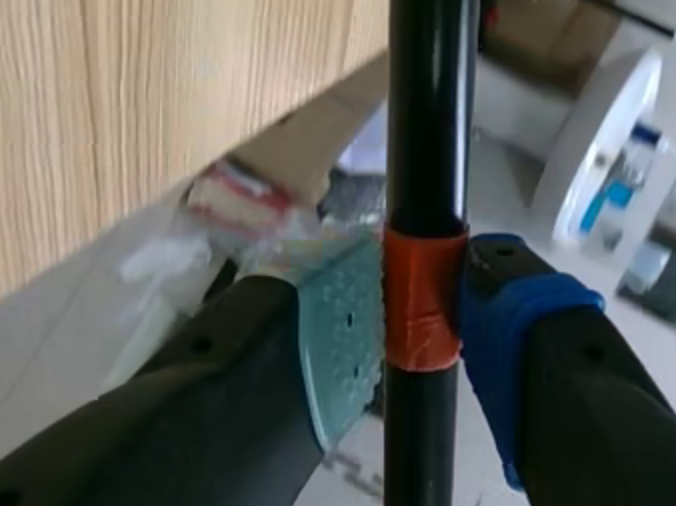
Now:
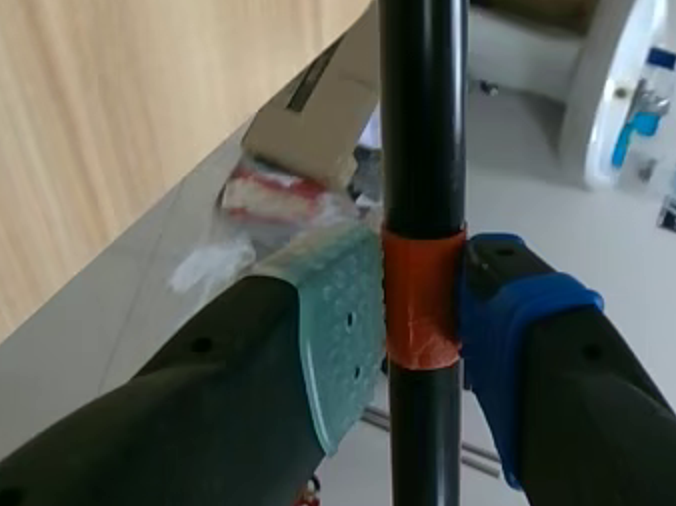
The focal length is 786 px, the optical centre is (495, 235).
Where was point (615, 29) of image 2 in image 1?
[606, 98]
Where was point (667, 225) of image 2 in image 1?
[625, 295]
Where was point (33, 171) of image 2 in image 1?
[47, 148]
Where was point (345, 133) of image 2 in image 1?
[325, 150]
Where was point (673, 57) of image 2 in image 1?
[656, 135]
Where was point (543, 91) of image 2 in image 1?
[525, 145]
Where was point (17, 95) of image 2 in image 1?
[50, 71]
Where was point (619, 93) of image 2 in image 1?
[599, 160]
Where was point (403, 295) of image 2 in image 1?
moved
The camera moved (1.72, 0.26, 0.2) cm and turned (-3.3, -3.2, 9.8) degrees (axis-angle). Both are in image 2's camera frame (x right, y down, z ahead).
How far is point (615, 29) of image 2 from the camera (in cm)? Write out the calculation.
In image 1: (606, 98)
Lens distortion: small
With the camera's turn undone = (606, 98) rotated by (3.3, 3.2, -9.8) degrees = (623, 28)
Shift in x = 623 - 615 = 8 px, too small to triangulate
Depth by eye ≈ 187.1 cm
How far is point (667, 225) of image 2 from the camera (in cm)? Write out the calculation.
In image 1: (625, 295)
Lens distortion: small
With the camera's turn undone = (625, 295) rotated by (3.3, 3.2, -9.8) degrees = (675, 223)
Shift in x = 675 - 667 = 8 px, too small to triangulate
Depth by eye ≈ 223.1 cm
